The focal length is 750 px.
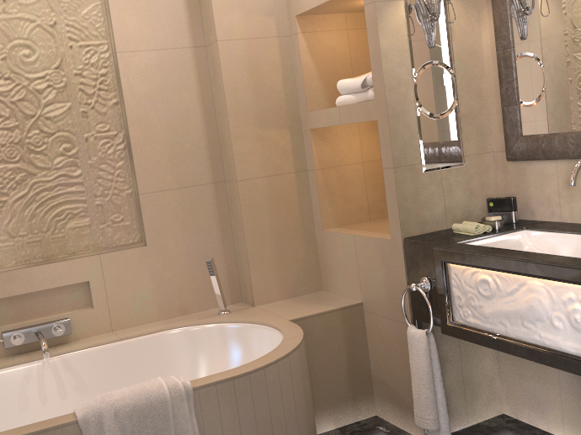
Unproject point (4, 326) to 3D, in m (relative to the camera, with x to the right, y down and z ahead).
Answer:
(-1.24, 0.47, 3.24)

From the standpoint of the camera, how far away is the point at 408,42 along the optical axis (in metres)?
2.93

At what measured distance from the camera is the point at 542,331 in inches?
89.9

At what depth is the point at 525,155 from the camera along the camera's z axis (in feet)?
9.55

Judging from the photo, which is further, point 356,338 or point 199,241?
point 199,241

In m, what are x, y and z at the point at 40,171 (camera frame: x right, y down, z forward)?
(-1.09, -0.20, 3.27)

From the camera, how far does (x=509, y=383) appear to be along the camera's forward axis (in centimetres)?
315

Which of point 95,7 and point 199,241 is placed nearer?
point 95,7

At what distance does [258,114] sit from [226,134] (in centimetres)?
18

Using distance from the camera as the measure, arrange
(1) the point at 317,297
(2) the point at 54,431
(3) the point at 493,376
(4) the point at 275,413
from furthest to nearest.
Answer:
1. (1) the point at 317,297
2. (3) the point at 493,376
3. (4) the point at 275,413
4. (2) the point at 54,431

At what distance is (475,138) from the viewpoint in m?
3.09

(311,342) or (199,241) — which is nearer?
(311,342)

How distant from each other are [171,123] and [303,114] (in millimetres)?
622

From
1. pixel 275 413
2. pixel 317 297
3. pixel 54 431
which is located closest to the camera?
pixel 54 431

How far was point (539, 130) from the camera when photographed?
2845 mm

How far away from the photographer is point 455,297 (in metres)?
2.66

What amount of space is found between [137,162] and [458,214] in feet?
4.76

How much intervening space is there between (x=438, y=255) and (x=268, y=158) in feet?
3.74

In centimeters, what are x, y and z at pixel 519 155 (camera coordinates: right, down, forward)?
(91, -25, 294)

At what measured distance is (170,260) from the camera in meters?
3.50

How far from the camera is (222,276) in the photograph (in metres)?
3.61

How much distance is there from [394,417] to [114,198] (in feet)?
5.22

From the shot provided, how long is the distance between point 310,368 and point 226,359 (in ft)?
1.23
